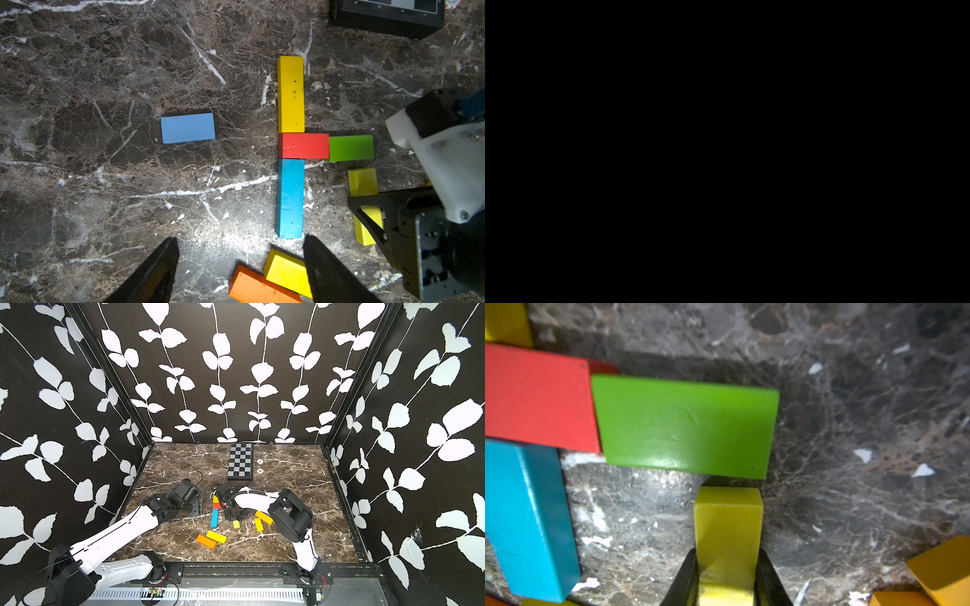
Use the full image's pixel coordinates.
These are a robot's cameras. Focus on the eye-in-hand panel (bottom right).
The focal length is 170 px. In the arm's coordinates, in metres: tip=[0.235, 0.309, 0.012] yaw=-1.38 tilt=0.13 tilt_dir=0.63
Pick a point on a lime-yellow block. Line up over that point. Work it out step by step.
Lime-yellow block: pixel (727, 520)
Where the gripper would land: (726, 553)
Gap right in the image: about 0.002 m
Gap up in the image: about 0.032 m
Image right, in the arm's axes = (cos(yaw), sin(yaw)) = (cos(-1.38), sin(-1.38)) = (0.190, -0.982)
Image up, in the arm's axes = (-sin(yaw), cos(yaw)) = (0.982, 0.190)
Move = gap right * image right + gap up * image up = 0.002 * (0.190, -0.982) + 0.032 * (0.982, 0.190) = (0.032, 0.004) m
New position = tip + move = (0.235, 0.309) + (0.032, 0.004) = (0.267, 0.313) m
Distance to move = sqrt(0.032^2 + 0.004^2) = 0.032 m
Lined up already (within 0.02 m)? 0.032 >= 0.02, so no
